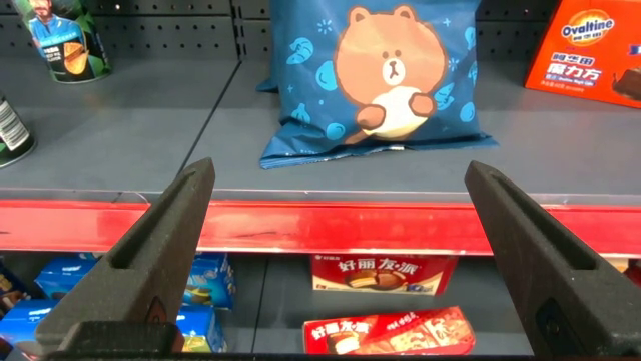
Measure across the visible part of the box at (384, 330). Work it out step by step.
Actual size ≈ 25.0 cm
Edge pixels: (303, 330), (472, 330)
Size in the image = 472 − 303 = 169 px
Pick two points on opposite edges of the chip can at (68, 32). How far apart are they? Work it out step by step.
Actual size ≈ 7.1 cm
Edge pixels: (37, 49), (93, 20)
Size in the image = √((93 − 37)² + (49 − 20)²) = 63 px
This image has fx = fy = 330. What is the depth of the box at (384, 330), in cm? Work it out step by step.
Depth = focal length × actual size ÷ size in the image = 330 × 25.0 ÷ 169 = 48.8 cm
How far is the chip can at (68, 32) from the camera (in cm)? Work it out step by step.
Depth = focal length × actual size ÷ size in the image = 330 × 7.1 ÷ 63 = 37.2 cm
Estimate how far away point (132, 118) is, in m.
0.348
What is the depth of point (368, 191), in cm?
26.9
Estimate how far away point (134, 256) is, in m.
0.080
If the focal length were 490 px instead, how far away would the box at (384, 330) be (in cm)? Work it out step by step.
Depth = focal length × actual size ÷ size in the image = 490 × 25.0 ÷ 169 = 72.5 cm
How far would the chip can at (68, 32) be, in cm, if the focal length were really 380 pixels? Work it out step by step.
Depth = focal length × actual size ÷ size in the image = 380 × 7.1 ÷ 63 = 42.8 cm
